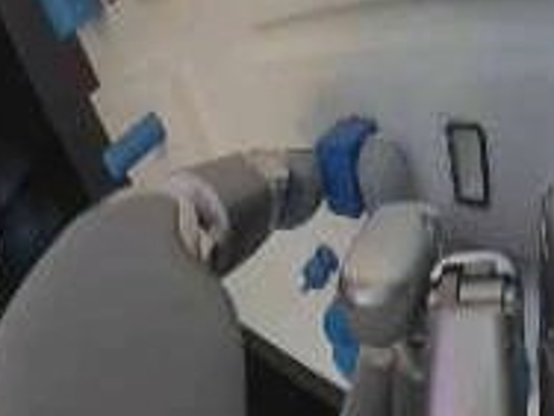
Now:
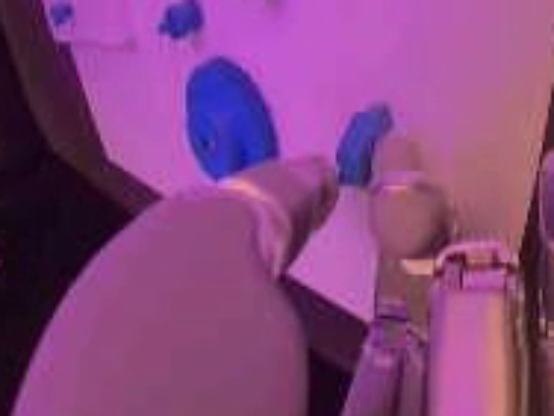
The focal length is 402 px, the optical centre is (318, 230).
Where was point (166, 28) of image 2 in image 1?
[307, 284]
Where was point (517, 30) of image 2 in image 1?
out of view
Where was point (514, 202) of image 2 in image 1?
out of view
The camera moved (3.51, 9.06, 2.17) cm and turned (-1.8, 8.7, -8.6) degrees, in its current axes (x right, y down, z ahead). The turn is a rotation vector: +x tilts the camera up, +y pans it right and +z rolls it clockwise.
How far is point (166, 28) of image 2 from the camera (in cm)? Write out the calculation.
In image 1: (307, 284)
Lens distortion: too large to triangulate
Depth ≈ 17.7 cm
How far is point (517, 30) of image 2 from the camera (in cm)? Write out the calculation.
In image 1: out of view, so can't triangulate
Depth ≈ 10.0 cm
